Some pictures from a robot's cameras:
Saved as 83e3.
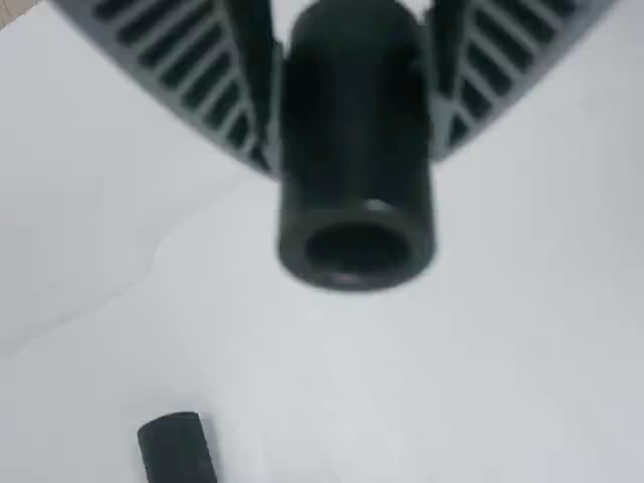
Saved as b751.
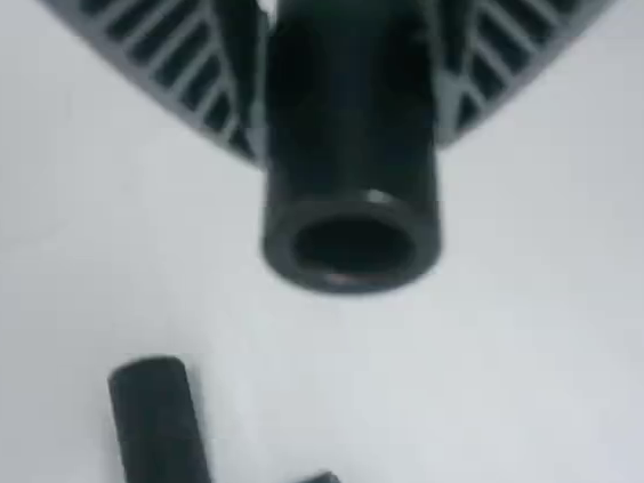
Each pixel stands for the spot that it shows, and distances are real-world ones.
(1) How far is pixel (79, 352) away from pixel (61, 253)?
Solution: I'd say 5.1 centimetres.
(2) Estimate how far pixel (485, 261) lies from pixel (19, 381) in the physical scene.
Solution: About 24.2 centimetres apart.
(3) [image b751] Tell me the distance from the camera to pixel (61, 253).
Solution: About 23.8 centimetres.
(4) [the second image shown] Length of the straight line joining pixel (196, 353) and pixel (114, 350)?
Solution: Roughly 4.0 centimetres.
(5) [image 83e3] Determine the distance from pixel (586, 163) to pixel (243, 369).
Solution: ~25.0 centimetres
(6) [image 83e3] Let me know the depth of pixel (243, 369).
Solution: Somewhere near 27.3 centimetres.
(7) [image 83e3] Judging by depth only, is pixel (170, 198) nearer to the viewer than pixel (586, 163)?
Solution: Yep
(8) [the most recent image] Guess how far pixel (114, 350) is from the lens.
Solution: Approximately 25.6 centimetres.
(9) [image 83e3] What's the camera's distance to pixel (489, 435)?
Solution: Around 30.7 centimetres.
